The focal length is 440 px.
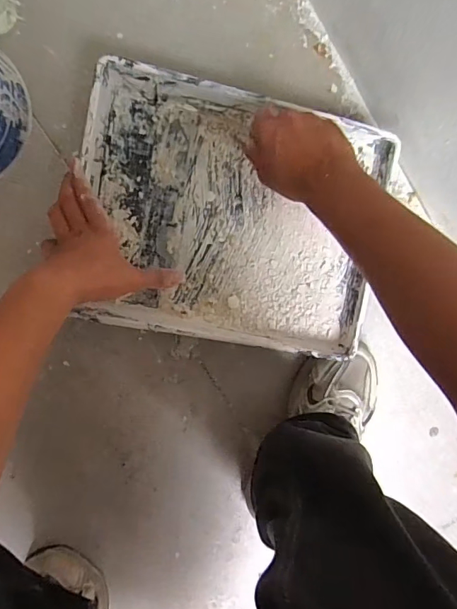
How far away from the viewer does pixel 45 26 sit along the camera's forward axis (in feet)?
1.70

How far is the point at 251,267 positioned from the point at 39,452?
1.262 feet

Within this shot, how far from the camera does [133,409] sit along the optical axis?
0.60 meters

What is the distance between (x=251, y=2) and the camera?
0.54 metres

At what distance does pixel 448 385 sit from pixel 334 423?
0.27 metres

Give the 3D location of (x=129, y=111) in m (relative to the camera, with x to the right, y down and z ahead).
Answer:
(-0.121, -0.235, 0.541)

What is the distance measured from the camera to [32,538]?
0.63m

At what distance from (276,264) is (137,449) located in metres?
0.32

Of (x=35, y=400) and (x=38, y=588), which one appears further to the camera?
(x=35, y=400)

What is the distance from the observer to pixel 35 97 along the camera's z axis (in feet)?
1.73

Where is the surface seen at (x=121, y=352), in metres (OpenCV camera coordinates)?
(-0.142, 0.064, 0.588)

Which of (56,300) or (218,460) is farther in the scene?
(218,460)

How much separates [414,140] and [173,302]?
0.35 meters

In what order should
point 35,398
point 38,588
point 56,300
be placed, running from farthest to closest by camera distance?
1. point 35,398
2. point 38,588
3. point 56,300

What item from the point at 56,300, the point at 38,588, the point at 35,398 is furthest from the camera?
the point at 35,398

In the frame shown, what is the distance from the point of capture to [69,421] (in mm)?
605

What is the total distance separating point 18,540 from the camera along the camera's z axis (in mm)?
623

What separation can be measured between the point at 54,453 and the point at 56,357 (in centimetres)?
14.1

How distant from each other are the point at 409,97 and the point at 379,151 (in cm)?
7.1

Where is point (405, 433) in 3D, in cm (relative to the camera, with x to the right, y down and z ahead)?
(25.9, 18.9, 65.1)

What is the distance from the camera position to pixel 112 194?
0.55 metres

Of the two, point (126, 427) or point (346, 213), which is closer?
point (346, 213)

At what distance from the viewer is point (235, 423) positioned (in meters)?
0.62
